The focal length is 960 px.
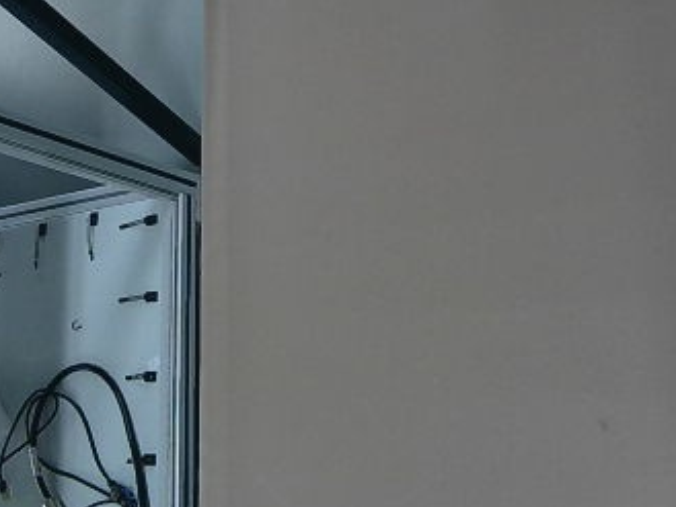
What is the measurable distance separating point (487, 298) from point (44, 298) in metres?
0.98

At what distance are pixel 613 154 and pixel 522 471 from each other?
173 mm

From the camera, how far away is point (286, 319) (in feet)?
1.96

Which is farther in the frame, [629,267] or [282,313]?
[282,313]

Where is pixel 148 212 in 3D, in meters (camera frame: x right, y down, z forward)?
(-0.260, -0.057, 1.303)

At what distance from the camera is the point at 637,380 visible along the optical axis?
1.607ft

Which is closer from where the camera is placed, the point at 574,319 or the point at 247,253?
the point at 574,319

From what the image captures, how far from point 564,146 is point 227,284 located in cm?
23.2

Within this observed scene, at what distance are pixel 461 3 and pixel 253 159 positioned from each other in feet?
0.54

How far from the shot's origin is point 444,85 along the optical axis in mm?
566

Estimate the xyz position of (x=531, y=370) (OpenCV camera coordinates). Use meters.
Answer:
(0.102, 0.062, 0.517)

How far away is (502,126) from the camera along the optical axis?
54.5 centimetres

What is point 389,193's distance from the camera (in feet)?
1.89

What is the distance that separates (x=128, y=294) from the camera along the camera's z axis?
1293mm

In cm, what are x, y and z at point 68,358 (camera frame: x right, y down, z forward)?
(-37.6, 14.6, 132.1)

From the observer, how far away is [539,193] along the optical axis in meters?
0.53

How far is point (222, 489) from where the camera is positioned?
60.1cm

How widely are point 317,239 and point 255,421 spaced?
0.395 ft

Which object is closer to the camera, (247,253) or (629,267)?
(629,267)

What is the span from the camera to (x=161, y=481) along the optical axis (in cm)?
120.5

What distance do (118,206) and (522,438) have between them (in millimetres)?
930
